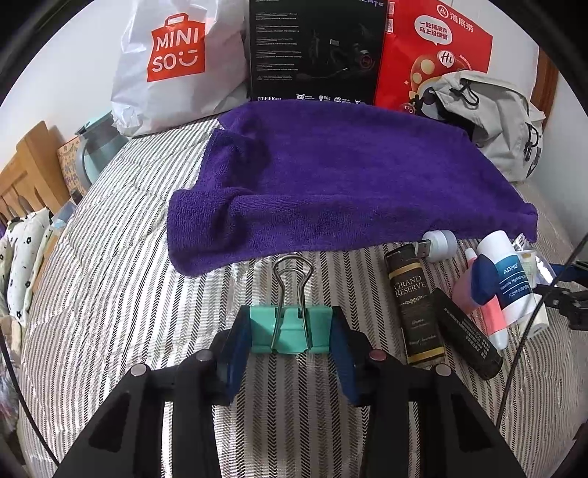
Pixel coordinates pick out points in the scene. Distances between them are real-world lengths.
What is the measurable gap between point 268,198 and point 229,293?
0.062 meters

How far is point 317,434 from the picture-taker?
0.087 metres

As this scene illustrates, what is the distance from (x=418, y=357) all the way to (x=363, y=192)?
0.138m

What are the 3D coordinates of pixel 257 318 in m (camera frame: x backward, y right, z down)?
(-0.109, -0.017, 0.032)

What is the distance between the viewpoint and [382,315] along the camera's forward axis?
4.96 inches

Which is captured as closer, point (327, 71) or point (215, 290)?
point (215, 290)

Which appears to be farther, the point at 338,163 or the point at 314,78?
the point at 314,78

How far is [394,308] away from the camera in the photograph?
0.129 metres

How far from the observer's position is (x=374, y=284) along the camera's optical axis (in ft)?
0.457

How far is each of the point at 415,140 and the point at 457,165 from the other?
0.232ft

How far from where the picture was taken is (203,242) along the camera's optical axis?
0.123 m

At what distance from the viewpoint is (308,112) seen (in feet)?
0.818

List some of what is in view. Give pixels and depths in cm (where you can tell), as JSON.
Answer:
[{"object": "black Edifier box", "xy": [316, 48]}, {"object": "teal binder clip", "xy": [290, 333], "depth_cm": 10.9}, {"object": "white USB plug", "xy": [439, 245], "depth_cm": 13.3}, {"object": "wooden headboard", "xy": [29, 169]}, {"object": "purple towel", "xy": [331, 184], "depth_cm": 18.8}, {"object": "white ADMD tube", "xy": [511, 279]}]

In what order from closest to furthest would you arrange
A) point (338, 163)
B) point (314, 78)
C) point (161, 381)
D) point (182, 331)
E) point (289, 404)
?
point (161, 381) → point (289, 404) → point (182, 331) → point (338, 163) → point (314, 78)

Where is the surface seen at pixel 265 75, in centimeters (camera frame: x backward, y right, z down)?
(-27.7, -4.1, -28.8)

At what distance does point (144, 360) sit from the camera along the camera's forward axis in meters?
0.105

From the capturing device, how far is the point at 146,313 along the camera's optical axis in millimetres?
124
